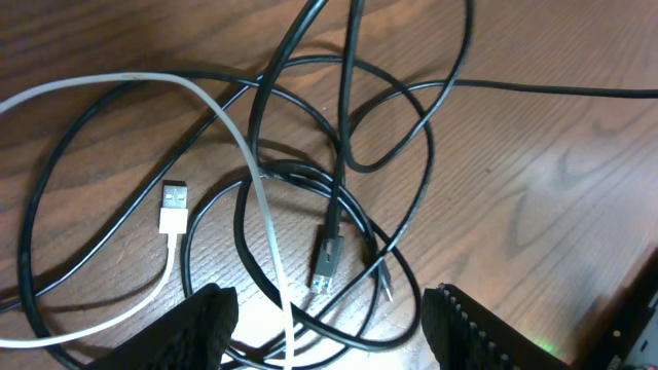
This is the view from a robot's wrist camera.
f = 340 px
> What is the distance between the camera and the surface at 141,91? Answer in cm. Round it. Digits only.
18
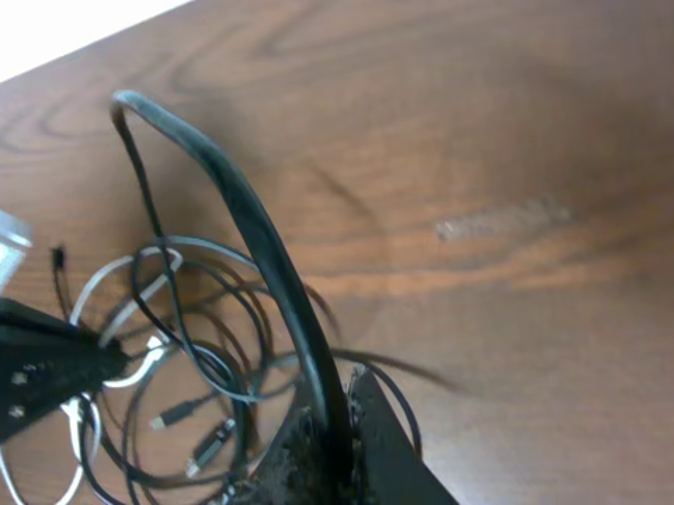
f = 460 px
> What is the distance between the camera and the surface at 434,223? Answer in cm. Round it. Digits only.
31
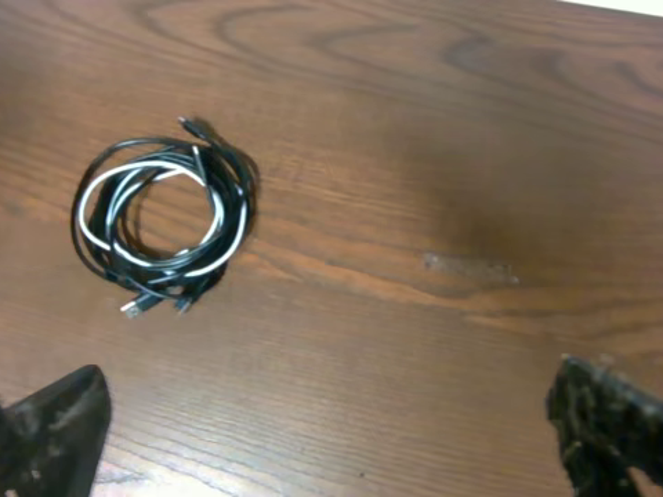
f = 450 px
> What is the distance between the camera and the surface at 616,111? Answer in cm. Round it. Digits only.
43
